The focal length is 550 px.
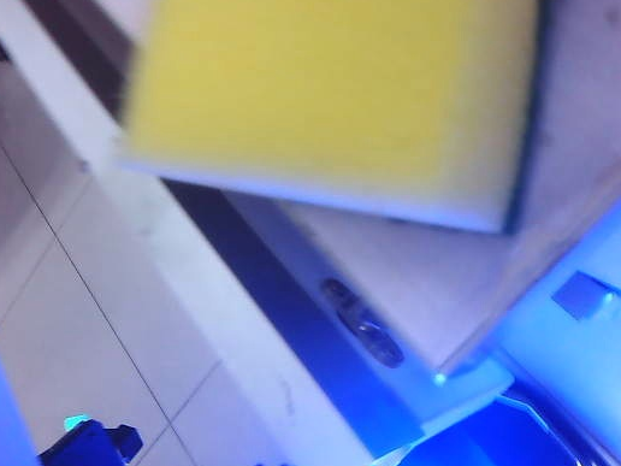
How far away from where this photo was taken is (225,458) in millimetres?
1012

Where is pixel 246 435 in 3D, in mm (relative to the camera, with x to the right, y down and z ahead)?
(-117, 369, 991)

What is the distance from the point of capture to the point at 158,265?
0.579ft

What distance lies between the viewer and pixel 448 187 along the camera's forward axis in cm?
6.9

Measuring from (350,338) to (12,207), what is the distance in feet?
4.922

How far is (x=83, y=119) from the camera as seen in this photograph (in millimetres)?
206

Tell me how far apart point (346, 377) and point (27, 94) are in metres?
1.556

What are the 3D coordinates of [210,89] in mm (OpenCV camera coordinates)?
(-17, -24, 93)

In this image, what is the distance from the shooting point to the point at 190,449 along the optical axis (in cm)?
105.8

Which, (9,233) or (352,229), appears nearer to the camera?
(352,229)

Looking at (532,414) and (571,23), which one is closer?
(571,23)

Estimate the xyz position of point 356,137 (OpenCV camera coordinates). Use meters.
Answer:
(0.006, -0.013, 0.076)

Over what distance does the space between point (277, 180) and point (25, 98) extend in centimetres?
160.0

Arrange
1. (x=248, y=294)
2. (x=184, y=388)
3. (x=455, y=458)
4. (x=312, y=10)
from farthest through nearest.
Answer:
(x=184, y=388), (x=455, y=458), (x=248, y=294), (x=312, y=10)

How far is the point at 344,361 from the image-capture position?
16.4 cm

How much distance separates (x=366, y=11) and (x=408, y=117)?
0.017 metres

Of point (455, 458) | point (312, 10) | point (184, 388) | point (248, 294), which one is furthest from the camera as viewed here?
point (184, 388)

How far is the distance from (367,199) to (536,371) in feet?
2.591

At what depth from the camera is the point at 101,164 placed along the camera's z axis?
0.197m

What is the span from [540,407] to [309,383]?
68.7 centimetres

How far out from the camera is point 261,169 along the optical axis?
85mm

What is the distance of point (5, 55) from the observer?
1517mm

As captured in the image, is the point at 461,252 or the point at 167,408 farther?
the point at 167,408
